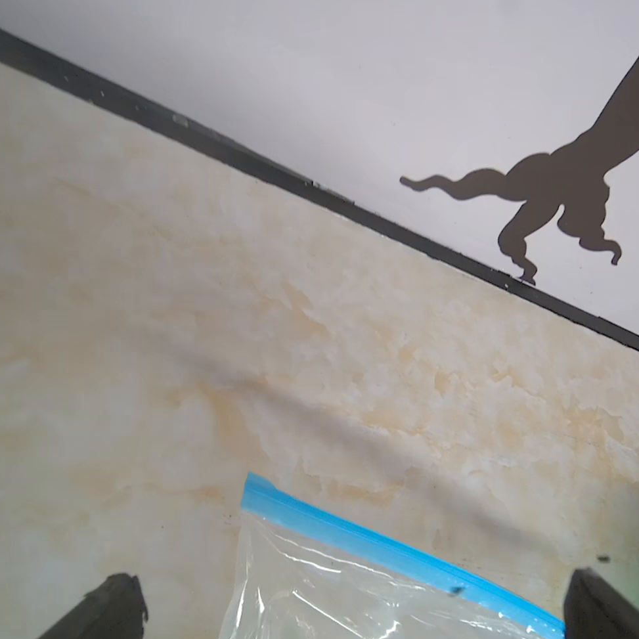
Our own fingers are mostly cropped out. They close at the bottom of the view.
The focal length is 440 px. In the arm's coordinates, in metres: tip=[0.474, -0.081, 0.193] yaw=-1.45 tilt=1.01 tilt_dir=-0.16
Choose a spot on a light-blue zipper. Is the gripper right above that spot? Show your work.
Light-blue zipper: at (264, 500)
Going straight down, the gripper lands at: (210, 601)
Offset right in the picture ≈ 0.025 m
Offset up in the picture ≈ 0.051 m
Picture right, in the arm's axes = (cos(yaw), sin(yaw)) = (cos(-1.45), sin(-1.45)) = (0.121, -0.993)
Picture up, in the arm's axes = (-sin(yaw), cos(yaw)) = (0.993, 0.121)
Move = offset right · picture right + offset up · picture up = 0.025 · (0.121, -0.993) + 0.051 · (0.993, 0.121) = (0.054, -0.019) m
Target = tip + move = (0.474, -0.081) + (0.054, -0.019) = (0.528, -0.100) m
Length of the move = √(0.054² + (-0.019)²) = 0.057 m
Lined up (within 0.02 m)? 0.057 ≥ 0.02, so no
